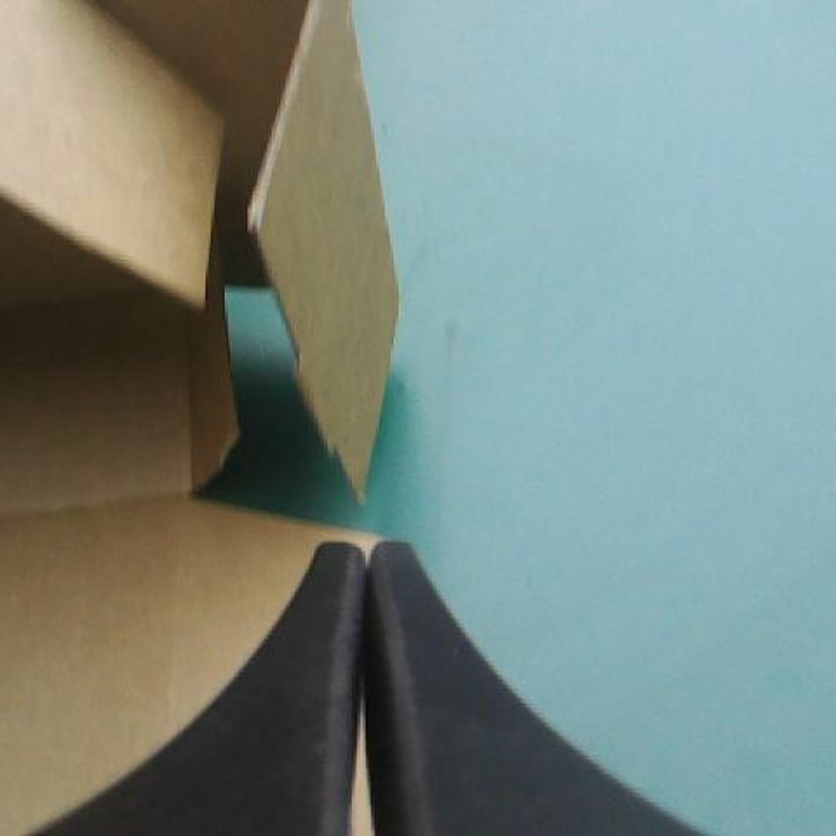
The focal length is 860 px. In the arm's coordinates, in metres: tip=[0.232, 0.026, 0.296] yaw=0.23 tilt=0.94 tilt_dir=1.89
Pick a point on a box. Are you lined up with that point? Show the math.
Box: pixel (26, 601)
Spot straight below the gripper: (425, 811)
Gap right in the picture: about -0.168 m
Gap up in the picture: about 0.079 m
Picture right, in the arm's axes = (cos(yaw), sin(yaw)) = (cos(0.23), sin(0.23)) = (0.974, 0.228)
Picture up, in the arm's axes = (-sin(yaw), cos(yaw)) = (-0.228, 0.974)
Move = gap right * picture right + gap up * picture up = -0.168 * (0.974, 0.228) + 0.079 * (-0.228, 0.974) = (-0.182, 0.039) m
New position = tip + move = (0.232, 0.026) + (-0.182, 0.039) = (0.050, 0.065) m
Distance to move = sqrt((-0.182)^2 + 0.039^2) = 0.186 m
Lined up (within 0.02 m)? 0.186 >= 0.02, so no
